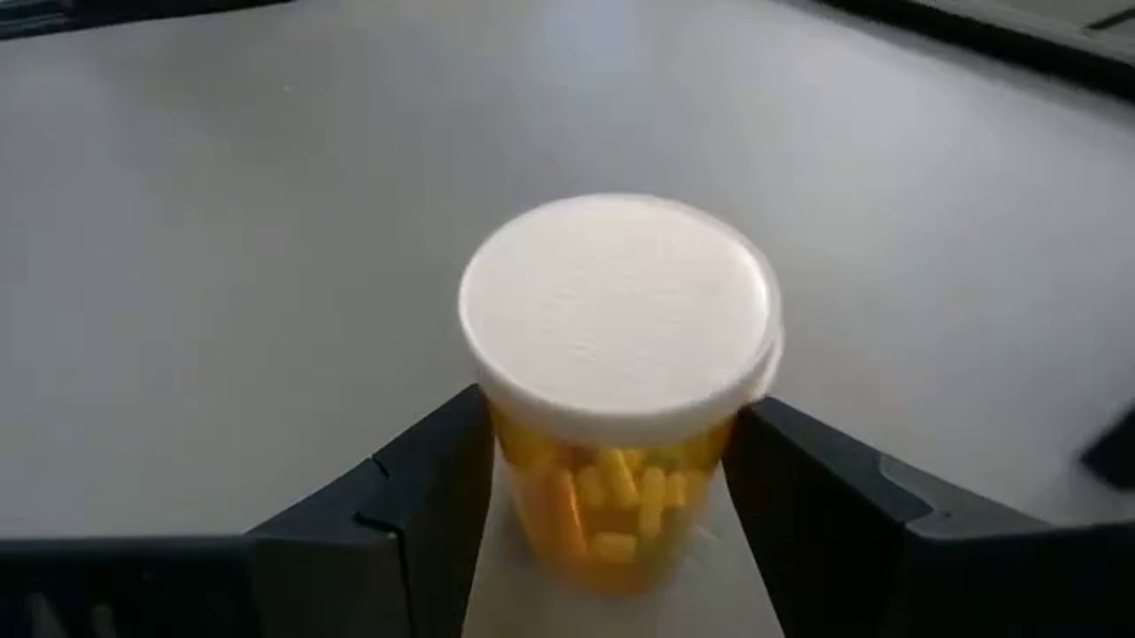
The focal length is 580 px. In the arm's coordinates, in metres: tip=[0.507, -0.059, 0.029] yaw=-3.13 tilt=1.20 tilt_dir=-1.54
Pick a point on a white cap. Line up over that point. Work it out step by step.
White cap: pixel (621, 300)
Going straight down, the gripper lands at: (621, 415)
Error right in the picture: about -0.001 m
Error up in the picture: about -0.011 m, after correcting for the viewing angle (in raw pixels, the point is above the landing spot)
Picture right, in the arm's axes = (cos(yaw), sin(yaw)) = (cos(-3.13), sin(-3.13)) = (-1.000, -0.012)
Picture up, in the arm's axes = (-sin(yaw), cos(yaw)) = (0.012, -1.000)
Move = error right * picture right + error up * picture up = -0.001 * (-1.000, -0.012) + (-0.011) * (0.012, -1.000) = (0.001, 0.011) m
Goal = tip + move = (0.507, -0.059) + (0.001, 0.011) = (0.508, -0.048) m
Distance to move = sqrt(0.001^2 + 0.011^2) = 0.011 m
Lined up before the move (within 0.02 m)? 0.011 < 0.02, so yes
